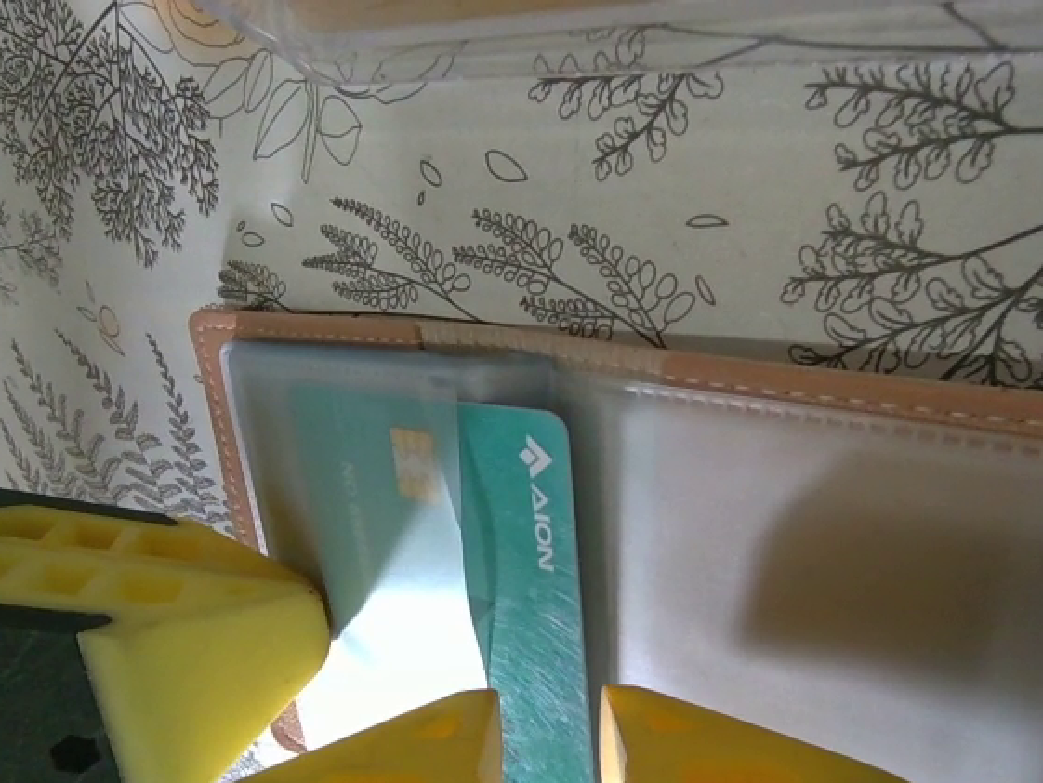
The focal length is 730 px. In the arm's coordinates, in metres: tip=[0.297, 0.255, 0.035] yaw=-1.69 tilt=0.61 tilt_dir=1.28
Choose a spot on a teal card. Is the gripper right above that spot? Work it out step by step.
Teal card: at (534, 614)
Going straight down, the gripper lands at: (611, 660)
Error right in the image ≈ -0.010 m
Error up in the image ≈ 0.007 m
Image right, in the arm's axes = (cos(yaw), sin(yaw)) = (cos(-1.69), sin(-1.69)) = (-0.119, -0.993)
Image up, in the arm's axes = (-sin(yaw), cos(yaw)) = (0.993, -0.119)
Move = error right · image right + error up · image up = -0.010 · (-0.119, -0.993) + 0.007 · (0.993, -0.119) = (0.008, 0.009) m
Target = tip + move = (0.297, 0.255) + (0.008, 0.009) = (0.305, 0.264) m
Length of the move = √(0.008² + 0.009²) = 0.012 m
Lined up (within 0.02 m)? 0.012 < 0.02, so yes
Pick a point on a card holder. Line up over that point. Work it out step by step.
Card holder: at (817, 540)
Going straight down, the gripper lands at: (611, 660)
Error right in the image ≈ 0.026 m
Error up in the image ≈ 0.025 m
Image right, in the arm's axes = (cos(yaw), sin(yaw)) = (cos(-1.69), sin(-1.69)) = (-0.119, -0.993)
Image up, in the arm's axes = (-sin(yaw), cos(yaw)) = (0.993, -0.119)
Move = error right · image right + error up · image up = 0.026 · (-0.119, -0.993) + 0.025 · (0.993, -0.119) = (0.022, -0.029) m
Target = tip + move = (0.297, 0.255) + (0.022, -0.029) = (0.319, 0.226) m
Length of the move = √(0.022² + (-0.029)²) = 0.036 m
Lined up already (within 0.02 m)? 0.036 ≥ 0.02, so no
